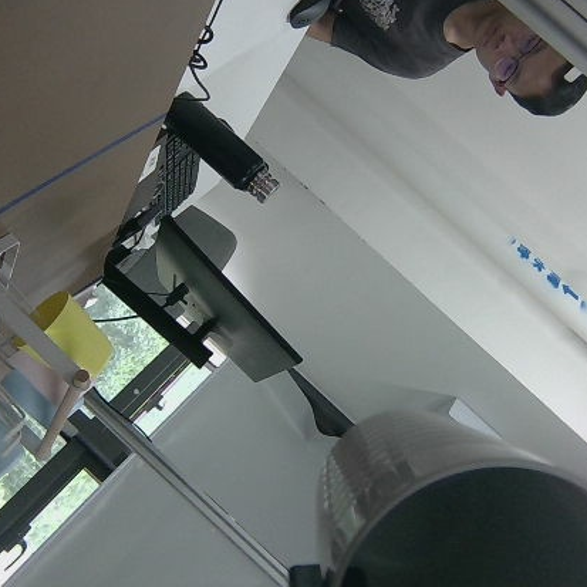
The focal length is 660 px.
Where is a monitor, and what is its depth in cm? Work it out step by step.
Location: (216, 306)
Endpoints: (156, 242), (277, 372)
Span in the image = sqrt((277 - 156)^2 + (372 - 242)^2) = 178 px
Physical span: about 31.3 cm
Distance = focal length * physical span / span in the image = 660 * 31.3 / 178 = 116.1 cm
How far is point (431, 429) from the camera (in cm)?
19.6
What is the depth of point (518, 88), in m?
1.448
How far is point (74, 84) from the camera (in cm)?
57.7
